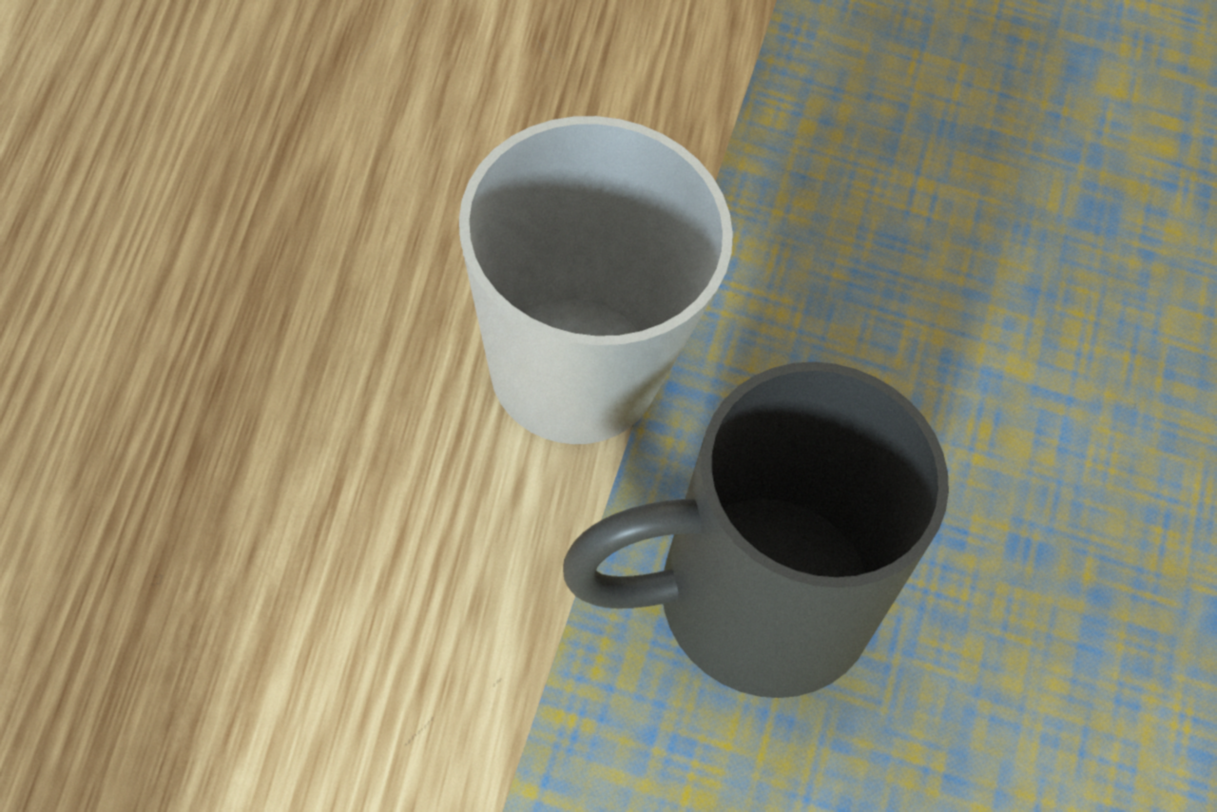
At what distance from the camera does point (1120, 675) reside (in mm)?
573

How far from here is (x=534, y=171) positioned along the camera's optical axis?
55.9cm

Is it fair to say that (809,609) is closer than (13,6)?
Yes

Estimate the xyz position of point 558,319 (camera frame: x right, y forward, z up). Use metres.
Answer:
(-0.017, 0.612, 0.030)

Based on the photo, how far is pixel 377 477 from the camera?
0.58m

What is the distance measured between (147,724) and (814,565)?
0.21 meters

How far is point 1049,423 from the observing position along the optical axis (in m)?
0.62

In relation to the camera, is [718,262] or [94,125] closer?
[718,262]

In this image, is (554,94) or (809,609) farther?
(554,94)

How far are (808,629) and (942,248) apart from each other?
0.20 m

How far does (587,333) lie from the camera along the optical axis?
24.04 inches

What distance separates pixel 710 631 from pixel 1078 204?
23.9cm

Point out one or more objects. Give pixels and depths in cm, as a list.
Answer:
- cup (589, 268): 60.3 cm

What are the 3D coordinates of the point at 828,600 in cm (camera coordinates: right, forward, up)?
(6.0, 48.7, -5.3)

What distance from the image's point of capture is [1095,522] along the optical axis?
599mm

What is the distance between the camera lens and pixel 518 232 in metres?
0.58

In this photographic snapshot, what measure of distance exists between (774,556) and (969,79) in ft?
0.73

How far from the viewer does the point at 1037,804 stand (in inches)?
21.65
